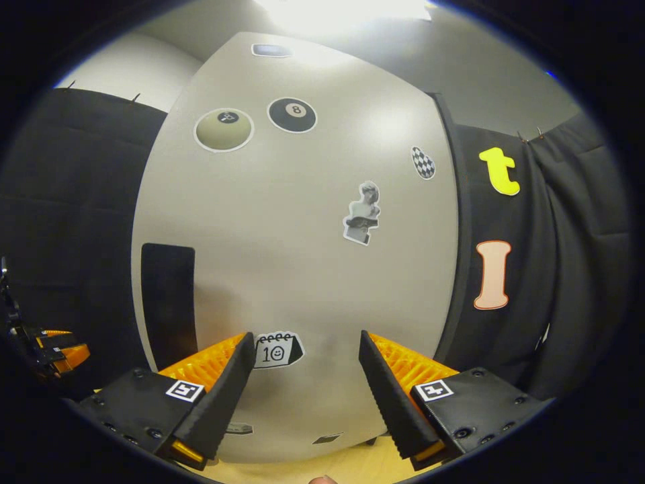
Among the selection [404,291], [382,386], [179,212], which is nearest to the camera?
[382,386]

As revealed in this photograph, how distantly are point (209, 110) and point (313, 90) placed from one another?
0.367ft

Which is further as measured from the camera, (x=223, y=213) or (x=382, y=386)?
(x=223, y=213)

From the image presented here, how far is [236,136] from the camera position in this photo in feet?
0.454

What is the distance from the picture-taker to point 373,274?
0.193 metres

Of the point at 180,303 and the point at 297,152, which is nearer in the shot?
the point at 180,303

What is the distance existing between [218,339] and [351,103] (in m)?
0.290

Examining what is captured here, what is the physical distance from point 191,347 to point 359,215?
7.28 inches

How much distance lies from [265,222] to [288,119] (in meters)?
0.109

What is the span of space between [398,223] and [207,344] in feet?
0.695

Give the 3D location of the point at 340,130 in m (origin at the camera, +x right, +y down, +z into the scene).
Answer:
(0.019, -0.124, 0.183)

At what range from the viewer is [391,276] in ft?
0.667

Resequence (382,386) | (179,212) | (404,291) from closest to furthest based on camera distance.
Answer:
(382,386) < (179,212) < (404,291)

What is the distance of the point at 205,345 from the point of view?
12.3cm

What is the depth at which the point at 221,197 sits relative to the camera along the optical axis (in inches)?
5.28

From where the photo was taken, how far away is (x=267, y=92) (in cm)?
15.0

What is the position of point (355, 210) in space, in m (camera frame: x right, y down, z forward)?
(0.029, -0.031, 0.185)

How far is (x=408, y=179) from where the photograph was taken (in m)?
0.220

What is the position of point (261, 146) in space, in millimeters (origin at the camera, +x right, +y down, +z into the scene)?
(-47, -86, 148)

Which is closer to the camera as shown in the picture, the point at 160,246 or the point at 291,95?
the point at 160,246

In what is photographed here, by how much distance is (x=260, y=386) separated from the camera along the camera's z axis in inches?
5.49

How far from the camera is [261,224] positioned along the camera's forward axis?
0.483 ft
